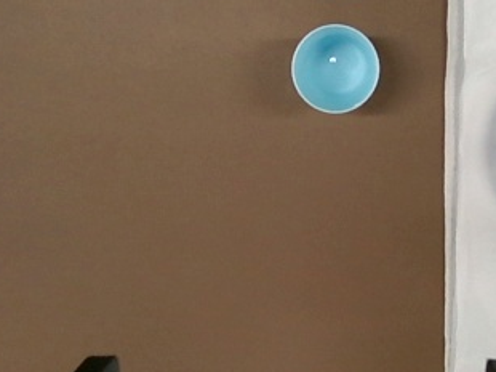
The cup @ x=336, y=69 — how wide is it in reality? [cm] About 8.3cm.
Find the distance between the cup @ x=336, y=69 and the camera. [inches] 24.1in, roughly.
